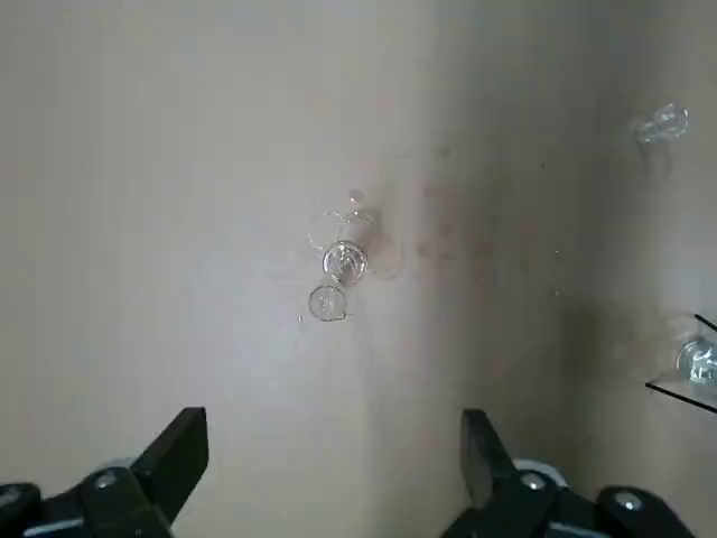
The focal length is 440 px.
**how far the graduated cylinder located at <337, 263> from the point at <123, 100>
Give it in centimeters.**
35.0

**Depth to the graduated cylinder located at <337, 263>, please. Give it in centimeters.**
58.8

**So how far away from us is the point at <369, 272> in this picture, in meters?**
0.589

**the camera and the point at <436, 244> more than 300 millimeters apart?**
Yes.

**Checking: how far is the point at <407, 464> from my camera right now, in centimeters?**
63.4

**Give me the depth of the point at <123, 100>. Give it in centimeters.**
55.9

